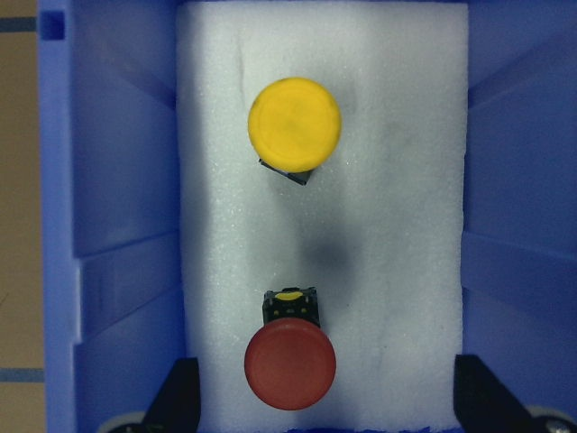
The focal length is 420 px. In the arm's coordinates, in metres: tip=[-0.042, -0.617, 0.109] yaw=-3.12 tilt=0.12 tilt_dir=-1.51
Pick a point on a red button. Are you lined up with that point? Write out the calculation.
Red button: at (290, 363)
Going straight down, the gripper lands at: (321, 356)
Error right in the image ≈ -0.013 m
Error up in the image ≈ -0.003 m
Image right, in the arm's axes = (cos(yaw), sin(yaw)) = (cos(-3.12), sin(-3.12)) = (-1.000, -0.022)
Image up, in the arm's axes = (-sin(yaw), cos(yaw)) = (0.022, -1.000)
Move = error right · image right + error up · image up = -0.013 · (-1.000, -0.022) + (-0.003) · (0.022, -1.000) = (0.013, 0.003) m
Target = tip + move = (-0.042, -0.617) + (0.013, 0.003) = (-0.029, -0.614) m
Length of the move = √(0.013² + 0.003²) = 0.013 m
Lined up (within 0.02 m)? 0.013 < 0.02, so yes
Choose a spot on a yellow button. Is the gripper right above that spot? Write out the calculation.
Yellow button: at (295, 122)
Going straight down, the gripper lands at: (321, 356)
Error right in the image ≈ -0.009 m
Error up in the image ≈ 0.096 m
Image right, in the arm's axes = (cos(yaw), sin(yaw)) = (cos(-3.12), sin(-3.12)) = (-1.000, -0.022)
Image up, in the arm's axes = (-sin(yaw), cos(yaw)) = (0.022, -1.000)
Move = error right · image right + error up · image up = -0.009 · (-1.000, -0.022) + 0.096 · (0.022, -1.000) = (0.011, -0.096) m
Target = tip + move = (-0.042, -0.617) + (0.011, -0.096) = (-0.031, -0.713) m
Length of the move = √(0.011² + (-0.096)²) = 0.097 m
Lined up (within 0.02 m)? 0.097 ≥ 0.02, so no
